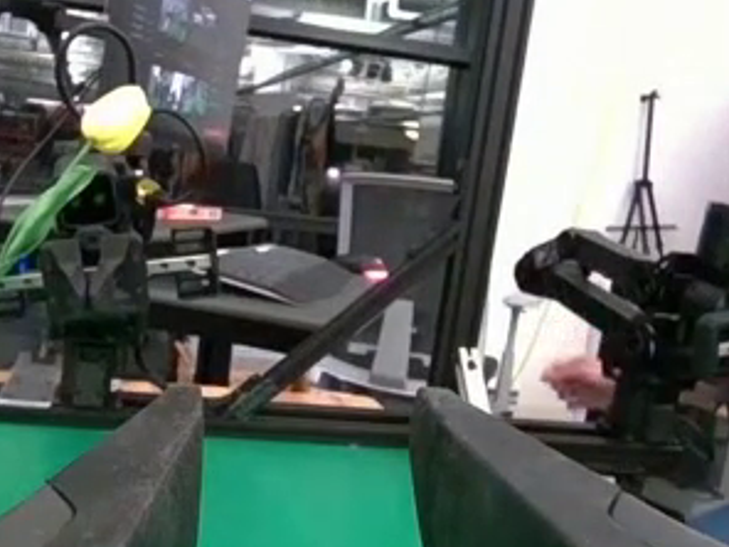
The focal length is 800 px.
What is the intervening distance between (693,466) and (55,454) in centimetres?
68.0

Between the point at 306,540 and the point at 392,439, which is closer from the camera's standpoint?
the point at 306,540

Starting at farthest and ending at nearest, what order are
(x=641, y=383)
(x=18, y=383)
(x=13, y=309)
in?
(x=641, y=383) > (x=18, y=383) > (x=13, y=309)

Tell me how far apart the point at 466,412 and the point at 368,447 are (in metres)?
0.72

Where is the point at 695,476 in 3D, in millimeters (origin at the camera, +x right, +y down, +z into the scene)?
(357, 223, 935)

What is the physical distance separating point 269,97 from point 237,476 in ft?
10.71

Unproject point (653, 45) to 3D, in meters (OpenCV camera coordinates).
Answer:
(1.109, -0.890, 3.328)

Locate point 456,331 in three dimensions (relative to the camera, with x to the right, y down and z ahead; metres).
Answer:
(0.091, 0.060, 0.844)

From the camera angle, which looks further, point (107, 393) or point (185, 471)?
point (107, 393)

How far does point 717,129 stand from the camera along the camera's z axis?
3.40 m

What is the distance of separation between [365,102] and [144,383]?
317.2cm

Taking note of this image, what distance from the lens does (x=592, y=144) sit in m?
3.44

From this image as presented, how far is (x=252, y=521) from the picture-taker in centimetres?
59.8

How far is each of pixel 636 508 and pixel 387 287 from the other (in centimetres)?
73.5

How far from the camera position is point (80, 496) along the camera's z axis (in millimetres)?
68

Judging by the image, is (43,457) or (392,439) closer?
(43,457)

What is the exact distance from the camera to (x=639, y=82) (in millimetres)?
3368

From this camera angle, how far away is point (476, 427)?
92 millimetres

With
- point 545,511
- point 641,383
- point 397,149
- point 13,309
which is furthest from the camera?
point 397,149

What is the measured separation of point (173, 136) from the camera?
4.786ft

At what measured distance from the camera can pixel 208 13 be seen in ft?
4.88

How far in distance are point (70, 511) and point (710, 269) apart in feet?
2.83

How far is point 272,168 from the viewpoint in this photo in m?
3.80
